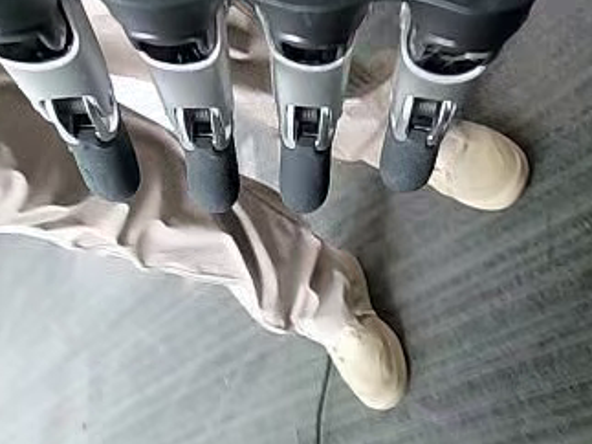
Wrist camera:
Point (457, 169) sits 0.686 m from the camera.
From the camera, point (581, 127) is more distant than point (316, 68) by 0.519 m.
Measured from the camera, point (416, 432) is 0.742 m away.
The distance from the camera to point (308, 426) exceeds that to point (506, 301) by 0.254 m.
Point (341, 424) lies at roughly 0.844 m from the camera.
